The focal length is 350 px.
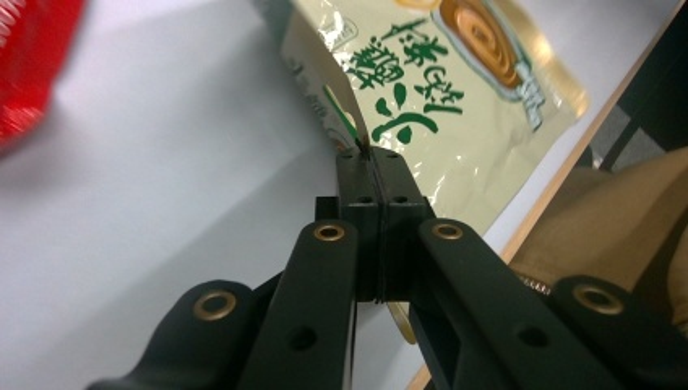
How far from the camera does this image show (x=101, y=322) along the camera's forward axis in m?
0.09

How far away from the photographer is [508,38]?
0.17 metres

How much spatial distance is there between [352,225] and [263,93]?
0.229 feet

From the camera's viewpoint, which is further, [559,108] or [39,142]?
[559,108]

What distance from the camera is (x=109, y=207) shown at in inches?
4.01

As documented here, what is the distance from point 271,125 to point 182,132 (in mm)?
30

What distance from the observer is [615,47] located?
227mm

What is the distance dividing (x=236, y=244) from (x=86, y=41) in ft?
0.27

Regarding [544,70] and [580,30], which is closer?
[544,70]

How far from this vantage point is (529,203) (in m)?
0.16

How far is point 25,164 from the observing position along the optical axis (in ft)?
0.32

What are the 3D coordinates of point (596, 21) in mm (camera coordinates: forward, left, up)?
(226, -165, 112)

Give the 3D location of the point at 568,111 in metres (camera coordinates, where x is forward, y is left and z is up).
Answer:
(0.186, -0.121, 0.044)

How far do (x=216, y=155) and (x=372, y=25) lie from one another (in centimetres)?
8.0

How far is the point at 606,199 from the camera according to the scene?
0.19 metres

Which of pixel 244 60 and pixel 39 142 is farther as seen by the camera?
pixel 244 60

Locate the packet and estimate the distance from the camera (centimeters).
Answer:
(422,90), 14.1 centimeters

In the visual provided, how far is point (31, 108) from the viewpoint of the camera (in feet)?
0.32
